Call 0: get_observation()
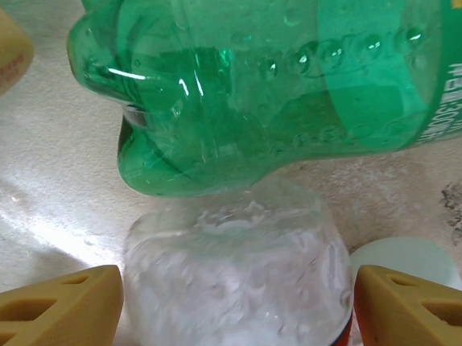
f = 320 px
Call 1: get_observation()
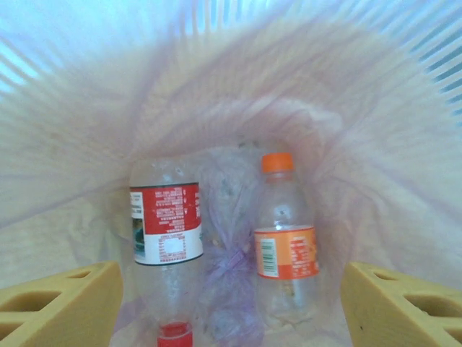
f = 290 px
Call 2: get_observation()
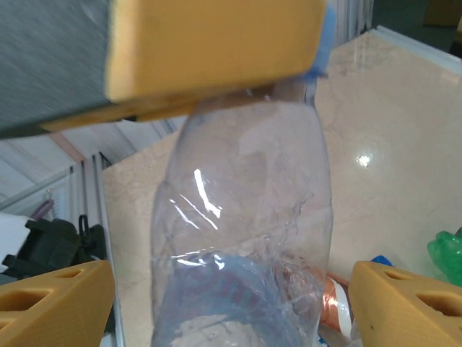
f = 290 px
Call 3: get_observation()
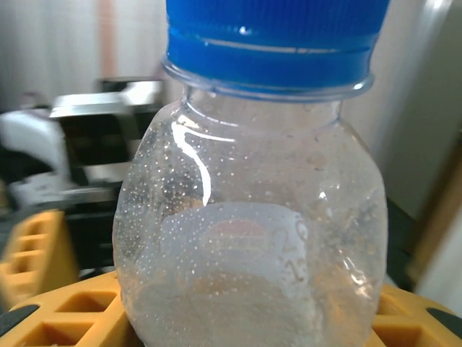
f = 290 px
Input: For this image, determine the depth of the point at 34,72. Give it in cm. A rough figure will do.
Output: From the look of it, the point at 34,72 is 65 cm from the camera.
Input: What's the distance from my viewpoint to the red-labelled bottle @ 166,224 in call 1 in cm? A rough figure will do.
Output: Looking through the camera, the red-labelled bottle @ 166,224 in call 1 is about 23 cm away.
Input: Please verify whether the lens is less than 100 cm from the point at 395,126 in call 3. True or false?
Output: true
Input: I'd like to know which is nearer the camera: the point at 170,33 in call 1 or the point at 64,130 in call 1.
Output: Weighing the point at 170,33 in call 1 against the point at 64,130 in call 1 for camera distance, the nearer is the point at 170,33 in call 1.
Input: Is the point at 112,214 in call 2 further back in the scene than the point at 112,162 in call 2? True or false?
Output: false
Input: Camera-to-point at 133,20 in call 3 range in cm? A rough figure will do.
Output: The z-distance from the camera to the point at 133,20 in call 3 is 63 cm.
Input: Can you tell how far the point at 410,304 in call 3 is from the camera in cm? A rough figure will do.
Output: The z-distance from the camera to the point at 410,304 in call 3 is 6 cm.
